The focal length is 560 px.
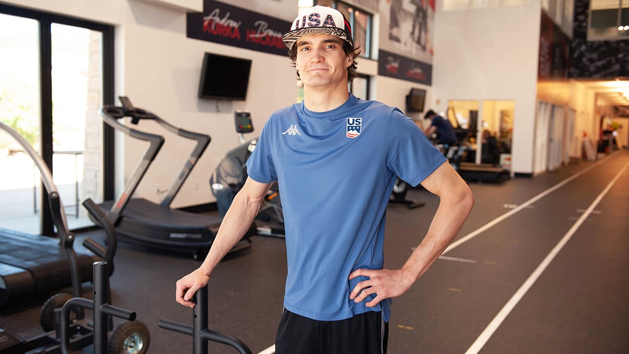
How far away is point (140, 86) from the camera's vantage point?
6.78 meters

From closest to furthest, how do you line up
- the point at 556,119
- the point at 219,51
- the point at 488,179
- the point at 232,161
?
the point at 232,161 < the point at 219,51 < the point at 488,179 < the point at 556,119

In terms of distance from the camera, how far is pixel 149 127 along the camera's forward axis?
22.7 feet

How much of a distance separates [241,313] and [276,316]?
0.78ft

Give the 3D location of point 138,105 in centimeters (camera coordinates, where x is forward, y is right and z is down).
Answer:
(676, -215, -87)

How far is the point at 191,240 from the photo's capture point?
16.7ft

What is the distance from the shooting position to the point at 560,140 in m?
18.7

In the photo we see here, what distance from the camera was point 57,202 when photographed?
353 centimetres

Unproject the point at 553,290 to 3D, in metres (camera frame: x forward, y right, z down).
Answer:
(4.45, 1.91, 0.91)

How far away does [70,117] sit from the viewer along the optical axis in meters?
6.30

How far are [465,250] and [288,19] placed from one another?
527 cm

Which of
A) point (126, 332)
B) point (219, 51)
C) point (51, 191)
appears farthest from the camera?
point (219, 51)

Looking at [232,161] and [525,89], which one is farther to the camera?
[525,89]

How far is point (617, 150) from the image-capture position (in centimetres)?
3162

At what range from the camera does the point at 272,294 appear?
4.17 m

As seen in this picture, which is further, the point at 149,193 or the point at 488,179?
the point at 488,179

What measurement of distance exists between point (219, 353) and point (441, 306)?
1.69 m

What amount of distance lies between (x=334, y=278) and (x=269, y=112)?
771 centimetres

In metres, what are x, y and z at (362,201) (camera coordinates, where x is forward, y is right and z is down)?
(1.47, 0.13, 0.06)

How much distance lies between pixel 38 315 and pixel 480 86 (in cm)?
1323

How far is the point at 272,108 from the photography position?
29.9 feet

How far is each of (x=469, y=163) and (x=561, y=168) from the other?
5.42 metres

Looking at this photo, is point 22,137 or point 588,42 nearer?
point 22,137
